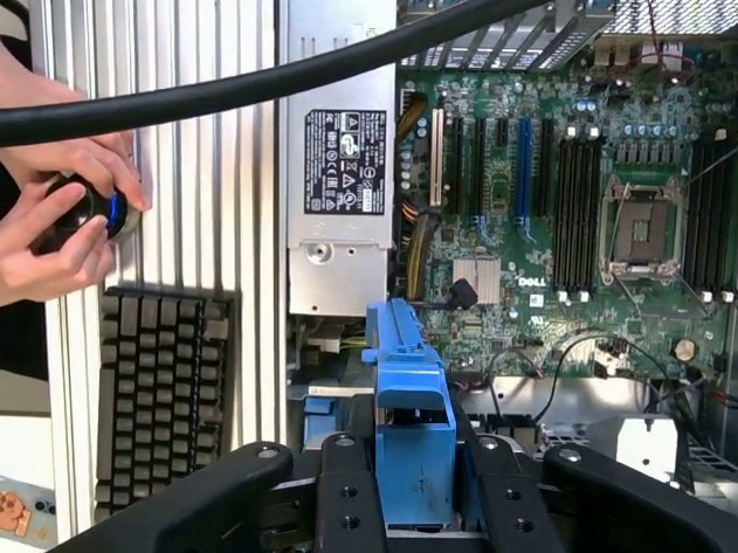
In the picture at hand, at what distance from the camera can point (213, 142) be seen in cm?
45.4

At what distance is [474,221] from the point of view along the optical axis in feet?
1.418

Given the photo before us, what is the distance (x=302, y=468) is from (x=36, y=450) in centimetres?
70.1

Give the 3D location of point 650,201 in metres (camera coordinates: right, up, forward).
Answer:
(0.269, 0.071, 0.435)

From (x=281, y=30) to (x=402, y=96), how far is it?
0.153 metres

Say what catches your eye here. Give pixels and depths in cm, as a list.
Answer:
- motherboard (581, 229): 43.7 cm
- blue rail (411, 399): 11.7 cm
- keyboard (160, 393): 44.4 cm

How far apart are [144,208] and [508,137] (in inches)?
14.20

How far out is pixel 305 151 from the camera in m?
0.289

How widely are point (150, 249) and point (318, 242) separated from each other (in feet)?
0.837

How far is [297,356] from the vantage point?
32.4 centimetres

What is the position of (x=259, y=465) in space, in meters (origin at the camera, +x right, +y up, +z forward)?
(-0.023, -0.040, 0.096)

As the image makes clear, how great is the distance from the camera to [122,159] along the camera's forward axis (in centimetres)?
42.5

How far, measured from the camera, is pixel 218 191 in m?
0.459

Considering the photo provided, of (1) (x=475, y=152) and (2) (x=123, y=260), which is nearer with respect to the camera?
(1) (x=475, y=152)

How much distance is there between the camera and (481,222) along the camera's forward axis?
1.397 feet

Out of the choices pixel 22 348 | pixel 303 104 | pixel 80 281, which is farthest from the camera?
pixel 22 348

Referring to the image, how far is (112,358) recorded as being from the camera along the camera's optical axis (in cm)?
44.3

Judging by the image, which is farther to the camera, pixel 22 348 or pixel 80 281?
pixel 22 348
